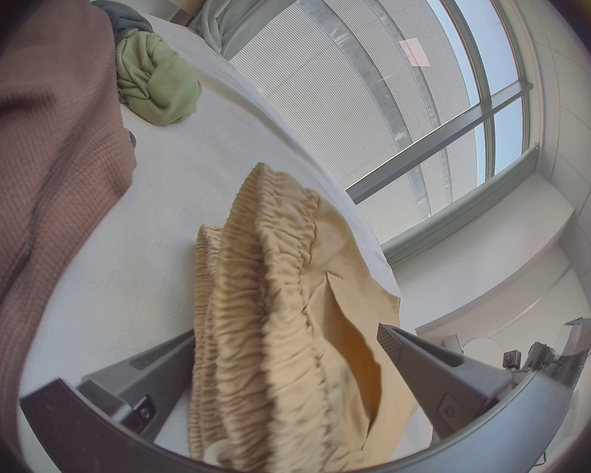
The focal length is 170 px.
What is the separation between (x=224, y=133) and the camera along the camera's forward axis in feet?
0.605

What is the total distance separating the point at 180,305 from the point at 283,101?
1.204m

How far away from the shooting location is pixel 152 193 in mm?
82

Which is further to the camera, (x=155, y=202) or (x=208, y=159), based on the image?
(x=208, y=159)

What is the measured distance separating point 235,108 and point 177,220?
28.5 cm

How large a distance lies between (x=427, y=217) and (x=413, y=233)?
0.841 feet

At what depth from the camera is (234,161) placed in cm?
17.1

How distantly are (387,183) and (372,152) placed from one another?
10.99 inches

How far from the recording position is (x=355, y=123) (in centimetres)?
103.8

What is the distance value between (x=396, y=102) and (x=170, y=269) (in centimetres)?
152.3

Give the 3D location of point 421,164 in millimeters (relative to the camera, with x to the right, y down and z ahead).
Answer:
(1024, -593, 1167)

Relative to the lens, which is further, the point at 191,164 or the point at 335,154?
the point at 335,154

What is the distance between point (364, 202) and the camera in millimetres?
1405

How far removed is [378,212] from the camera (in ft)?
4.868

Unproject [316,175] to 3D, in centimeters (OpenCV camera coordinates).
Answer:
(6.8, -19.6, 53.7)

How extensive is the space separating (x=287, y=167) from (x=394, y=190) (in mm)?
1365

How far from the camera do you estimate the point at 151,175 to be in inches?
3.36

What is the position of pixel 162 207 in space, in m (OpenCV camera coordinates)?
(-0.077, -0.018, 0.084)

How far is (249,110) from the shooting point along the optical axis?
0.314 meters

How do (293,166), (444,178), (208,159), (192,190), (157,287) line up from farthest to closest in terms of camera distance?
1. (444,178)
2. (293,166)
3. (208,159)
4. (192,190)
5. (157,287)

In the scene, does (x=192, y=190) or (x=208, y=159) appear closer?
(x=192, y=190)

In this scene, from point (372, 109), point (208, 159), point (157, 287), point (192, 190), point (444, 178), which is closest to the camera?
point (157, 287)

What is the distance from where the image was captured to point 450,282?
55.06 inches
